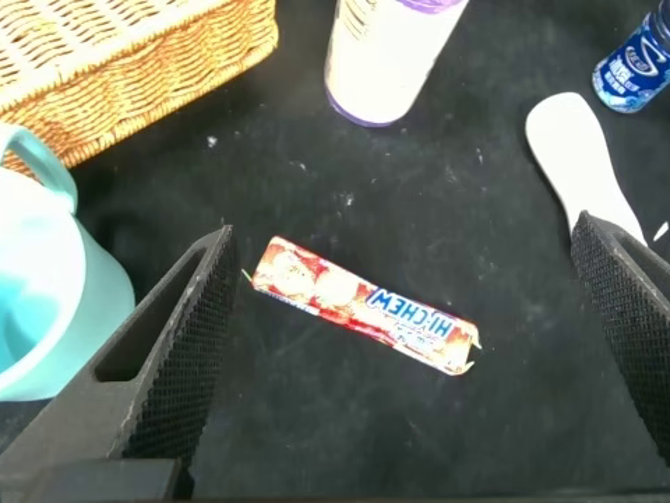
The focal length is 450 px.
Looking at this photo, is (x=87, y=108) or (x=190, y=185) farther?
(x=190, y=185)

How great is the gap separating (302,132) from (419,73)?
0.267 ft

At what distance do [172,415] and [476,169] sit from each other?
268 mm

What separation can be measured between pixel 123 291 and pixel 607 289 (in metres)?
0.196

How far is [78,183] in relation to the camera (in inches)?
10.29

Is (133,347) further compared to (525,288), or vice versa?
(525,288)

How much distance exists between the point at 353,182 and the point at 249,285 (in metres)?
0.091

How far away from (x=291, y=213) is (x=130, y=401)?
0.682ft

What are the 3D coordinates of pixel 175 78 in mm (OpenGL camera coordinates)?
(-90, 98, -263)

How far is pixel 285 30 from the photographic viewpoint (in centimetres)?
31.1

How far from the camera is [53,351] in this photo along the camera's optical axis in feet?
0.494

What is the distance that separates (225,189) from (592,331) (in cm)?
24.6

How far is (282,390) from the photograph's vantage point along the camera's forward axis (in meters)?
0.242

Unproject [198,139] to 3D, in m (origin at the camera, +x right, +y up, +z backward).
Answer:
(-0.081, 0.068, -0.279)

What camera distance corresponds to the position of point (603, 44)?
1.168 feet

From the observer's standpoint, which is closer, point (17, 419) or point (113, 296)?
point (113, 296)

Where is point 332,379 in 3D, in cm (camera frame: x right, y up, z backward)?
(-0.1, -7.0, -24.7)

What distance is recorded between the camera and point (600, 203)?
279 mm

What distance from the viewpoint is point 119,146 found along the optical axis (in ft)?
0.889

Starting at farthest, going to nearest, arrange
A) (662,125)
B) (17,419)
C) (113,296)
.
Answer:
1. (662,125)
2. (17,419)
3. (113,296)

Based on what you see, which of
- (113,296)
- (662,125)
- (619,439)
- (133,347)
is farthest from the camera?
(662,125)

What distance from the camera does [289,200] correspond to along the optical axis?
0.901 ft

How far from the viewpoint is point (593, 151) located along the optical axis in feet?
0.943
